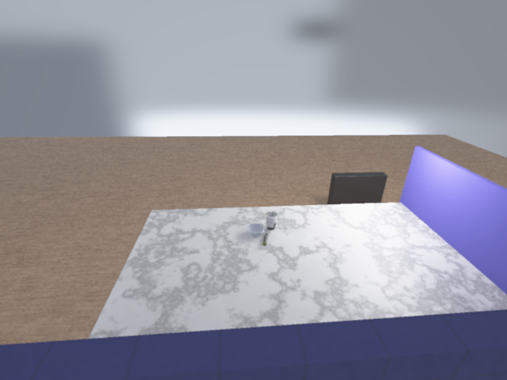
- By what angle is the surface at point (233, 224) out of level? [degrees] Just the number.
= 0
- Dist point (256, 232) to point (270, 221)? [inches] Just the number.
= 3.1
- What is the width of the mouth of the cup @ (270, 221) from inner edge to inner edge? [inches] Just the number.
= 1.7
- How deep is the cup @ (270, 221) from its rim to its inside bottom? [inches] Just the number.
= 2.7
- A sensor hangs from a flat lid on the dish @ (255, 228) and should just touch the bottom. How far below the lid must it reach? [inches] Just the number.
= 1.1
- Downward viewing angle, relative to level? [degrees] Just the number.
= 26
